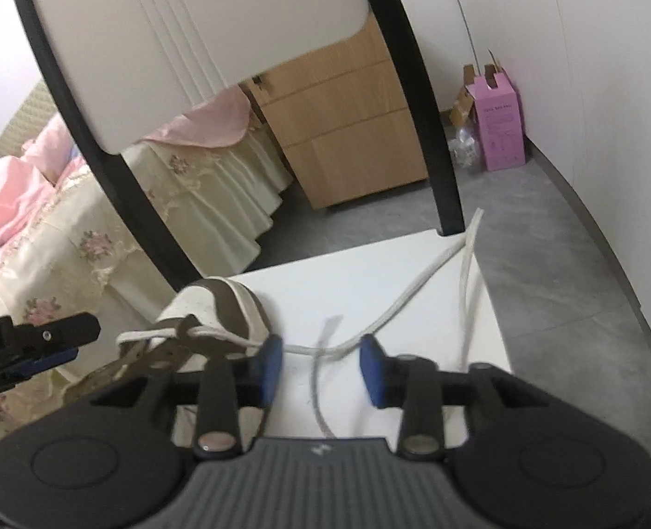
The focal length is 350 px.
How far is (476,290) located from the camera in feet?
0.810

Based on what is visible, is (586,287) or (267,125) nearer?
(586,287)

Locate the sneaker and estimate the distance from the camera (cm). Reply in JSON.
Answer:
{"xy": [219, 310], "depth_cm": 24.6}

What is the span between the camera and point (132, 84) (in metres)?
0.249

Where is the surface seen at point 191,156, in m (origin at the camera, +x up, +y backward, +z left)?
(0.255, -0.745, 0.314)

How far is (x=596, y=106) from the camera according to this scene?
0.426 metres

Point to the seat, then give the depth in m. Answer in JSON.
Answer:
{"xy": [372, 268], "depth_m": 0.310}

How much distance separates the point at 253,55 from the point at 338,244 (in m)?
0.801

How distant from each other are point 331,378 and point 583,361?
1.816 ft

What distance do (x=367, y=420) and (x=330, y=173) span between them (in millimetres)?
888

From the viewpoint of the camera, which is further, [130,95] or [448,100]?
[448,100]

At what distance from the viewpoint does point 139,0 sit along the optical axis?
0.197 metres

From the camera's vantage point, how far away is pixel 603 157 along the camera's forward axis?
1.534ft

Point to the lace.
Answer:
(414, 287)

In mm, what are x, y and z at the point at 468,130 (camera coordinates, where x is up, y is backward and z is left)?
(394, -904, -422)

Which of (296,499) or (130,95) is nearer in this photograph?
(296,499)

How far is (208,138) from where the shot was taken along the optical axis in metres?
0.797

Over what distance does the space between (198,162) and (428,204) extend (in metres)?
0.648

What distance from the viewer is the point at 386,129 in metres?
0.898

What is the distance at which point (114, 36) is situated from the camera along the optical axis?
21.8 centimetres
